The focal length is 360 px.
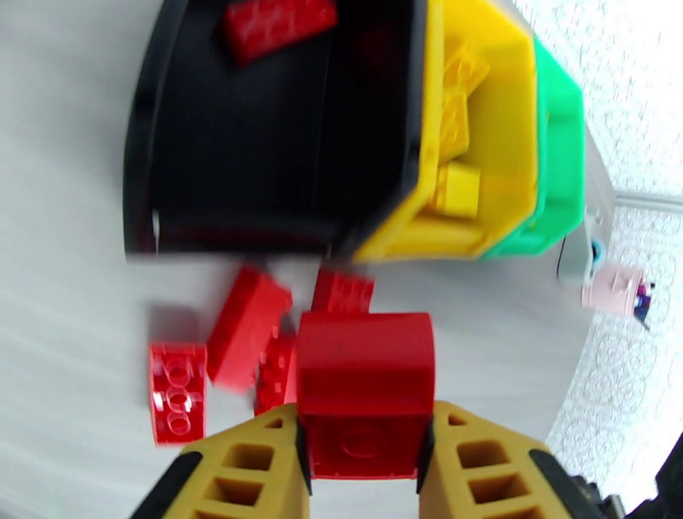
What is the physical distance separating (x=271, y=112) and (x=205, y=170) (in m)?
0.051

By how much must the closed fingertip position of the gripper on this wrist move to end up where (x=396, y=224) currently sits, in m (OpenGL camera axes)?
(0.019, 0.062, -0.088)

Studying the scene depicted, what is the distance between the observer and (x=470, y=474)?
0.181ft

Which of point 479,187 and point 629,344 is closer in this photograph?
point 479,187

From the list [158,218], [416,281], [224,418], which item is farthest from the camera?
[416,281]

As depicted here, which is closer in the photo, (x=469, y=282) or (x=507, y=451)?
(x=507, y=451)

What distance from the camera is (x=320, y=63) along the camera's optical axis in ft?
0.671

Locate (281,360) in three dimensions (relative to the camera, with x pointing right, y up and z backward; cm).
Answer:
(-4.0, -6.0, -19.0)

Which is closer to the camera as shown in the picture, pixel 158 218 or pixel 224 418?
pixel 158 218

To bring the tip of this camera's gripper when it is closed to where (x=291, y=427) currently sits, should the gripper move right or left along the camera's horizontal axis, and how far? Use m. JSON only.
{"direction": "left", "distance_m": 0.017}

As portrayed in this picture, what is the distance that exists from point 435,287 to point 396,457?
228 millimetres

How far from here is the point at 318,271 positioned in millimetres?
229

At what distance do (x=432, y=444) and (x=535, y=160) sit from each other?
0.712 feet

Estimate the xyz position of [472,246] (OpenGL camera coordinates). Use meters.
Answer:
(0.087, 0.005, -0.252)

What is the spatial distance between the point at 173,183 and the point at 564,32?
0.505m

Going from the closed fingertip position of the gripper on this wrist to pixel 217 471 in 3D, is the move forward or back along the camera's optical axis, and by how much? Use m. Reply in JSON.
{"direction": "back", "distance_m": 0.035}

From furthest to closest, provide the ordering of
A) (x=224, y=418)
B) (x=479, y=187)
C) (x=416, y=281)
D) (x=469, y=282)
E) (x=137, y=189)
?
(x=469, y=282), (x=416, y=281), (x=479, y=187), (x=224, y=418), (x=137, y=189)

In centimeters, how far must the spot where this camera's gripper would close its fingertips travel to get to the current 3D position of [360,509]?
29.1

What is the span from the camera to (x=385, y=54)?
0.163m

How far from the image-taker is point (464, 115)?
0.235 meters

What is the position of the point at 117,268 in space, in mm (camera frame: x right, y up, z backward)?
(-122, -8, -155)

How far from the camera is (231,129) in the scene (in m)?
0.181

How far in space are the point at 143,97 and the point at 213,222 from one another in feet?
0.207

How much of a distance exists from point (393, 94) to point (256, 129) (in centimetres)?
8.0

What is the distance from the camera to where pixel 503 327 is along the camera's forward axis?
0.385 metres

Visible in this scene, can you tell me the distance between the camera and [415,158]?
0.155 metres

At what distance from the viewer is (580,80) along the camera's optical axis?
0.426 meters
